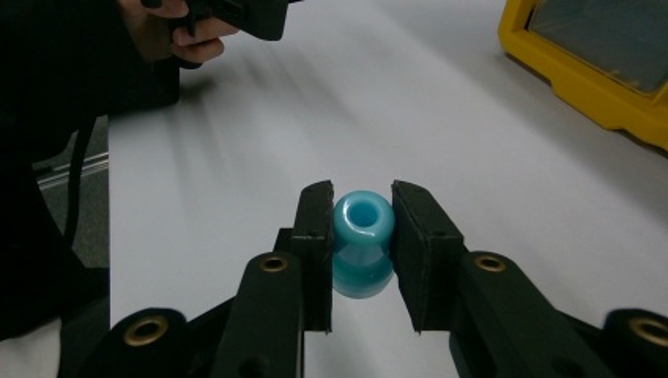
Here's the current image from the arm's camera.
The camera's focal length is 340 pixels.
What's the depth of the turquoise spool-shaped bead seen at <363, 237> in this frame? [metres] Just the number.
0.092
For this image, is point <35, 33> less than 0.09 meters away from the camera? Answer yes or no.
No.
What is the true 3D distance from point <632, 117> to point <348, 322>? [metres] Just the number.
0.229
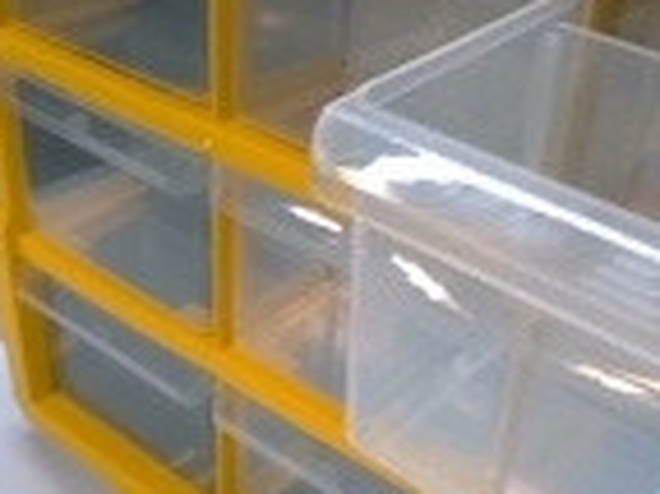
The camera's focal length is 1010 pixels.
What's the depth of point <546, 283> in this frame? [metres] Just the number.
0.141
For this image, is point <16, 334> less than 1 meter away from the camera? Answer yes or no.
Yes.
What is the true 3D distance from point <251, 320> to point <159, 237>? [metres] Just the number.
0.049
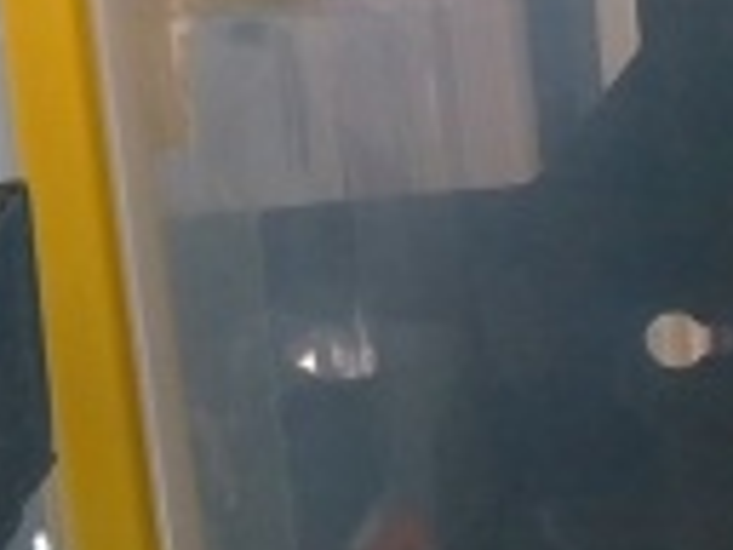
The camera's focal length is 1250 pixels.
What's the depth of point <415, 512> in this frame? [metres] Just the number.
0.137
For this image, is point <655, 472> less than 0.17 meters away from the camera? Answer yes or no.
Yes.
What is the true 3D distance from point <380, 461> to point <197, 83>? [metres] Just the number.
0.045
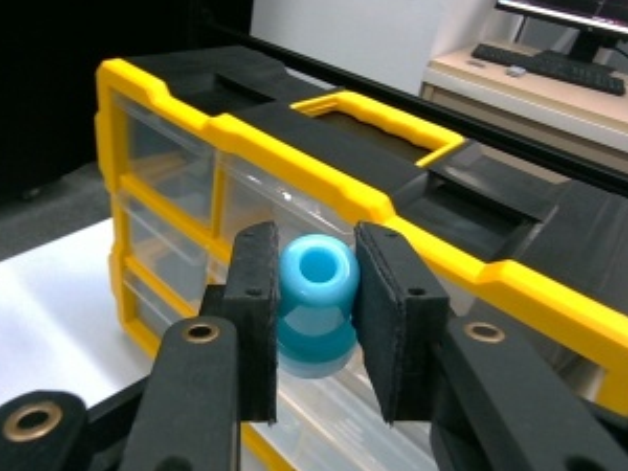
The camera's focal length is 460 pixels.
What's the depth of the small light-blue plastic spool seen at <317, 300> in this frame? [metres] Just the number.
0.096
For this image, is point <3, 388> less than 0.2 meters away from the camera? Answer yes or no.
No.
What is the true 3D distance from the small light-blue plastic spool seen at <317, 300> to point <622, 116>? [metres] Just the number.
1.389
